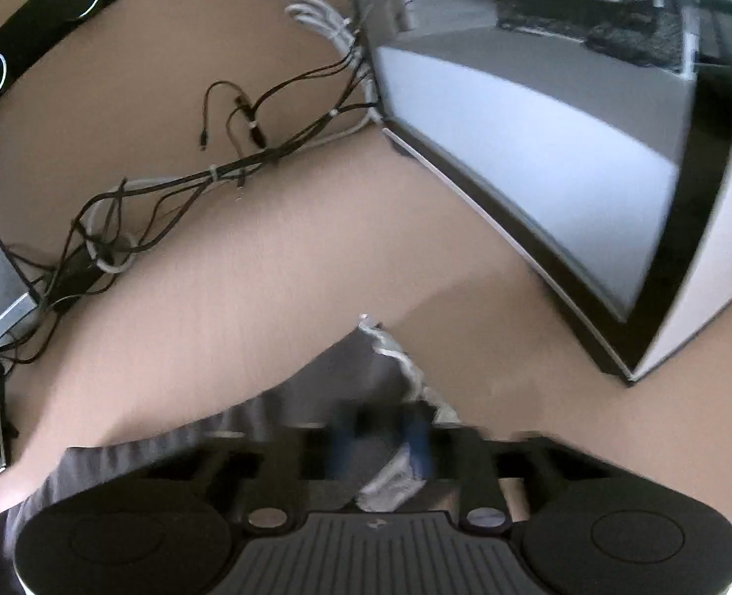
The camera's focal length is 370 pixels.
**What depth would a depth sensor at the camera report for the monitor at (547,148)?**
Around 15.2 cm

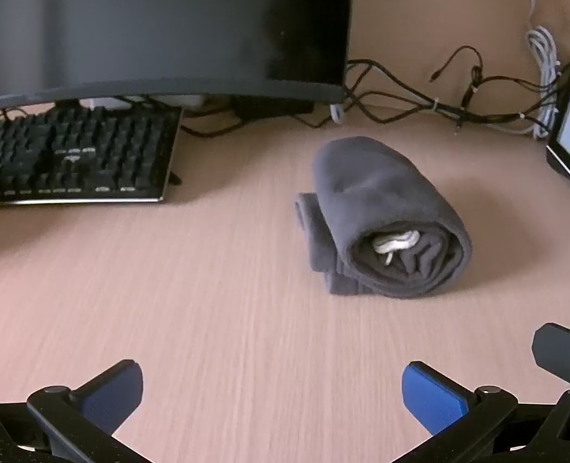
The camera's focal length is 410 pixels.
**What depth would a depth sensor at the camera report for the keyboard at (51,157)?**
Around 40.3 cm

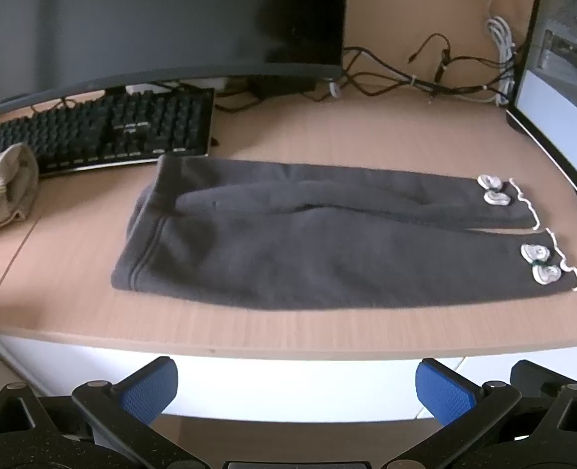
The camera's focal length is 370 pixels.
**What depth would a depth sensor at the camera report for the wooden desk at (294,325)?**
Around 29.6 cm

